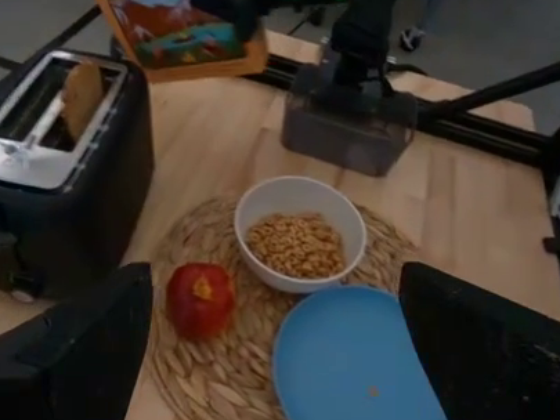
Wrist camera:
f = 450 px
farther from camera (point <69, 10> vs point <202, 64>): Point <69, 10>
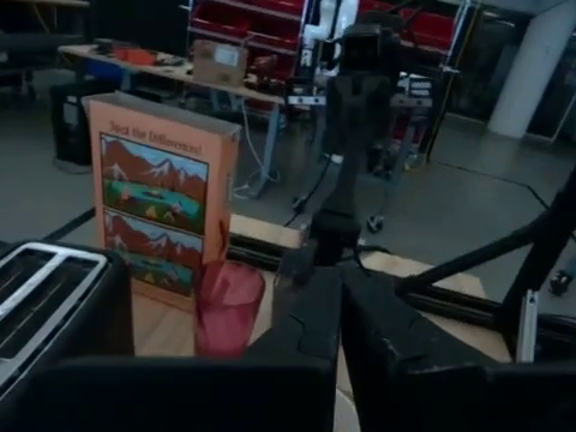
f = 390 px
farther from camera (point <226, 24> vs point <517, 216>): Point <226, 24>
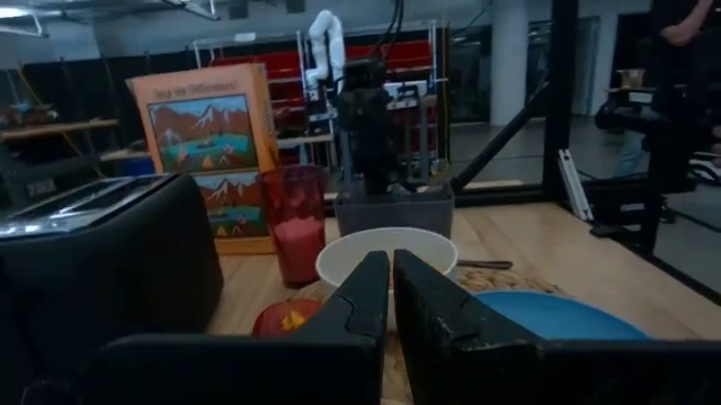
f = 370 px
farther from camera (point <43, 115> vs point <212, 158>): Point <43, 115>
